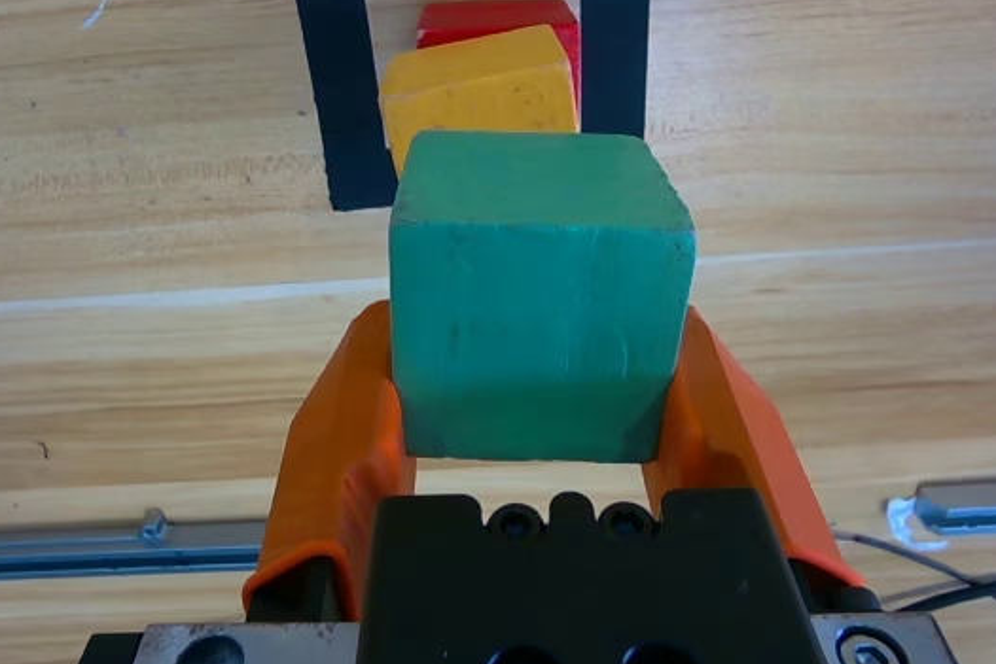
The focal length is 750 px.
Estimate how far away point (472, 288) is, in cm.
10.0
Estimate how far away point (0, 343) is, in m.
0.276
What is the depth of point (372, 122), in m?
0.233
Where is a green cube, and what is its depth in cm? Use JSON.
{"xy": [538, 294], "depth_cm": 10.0}
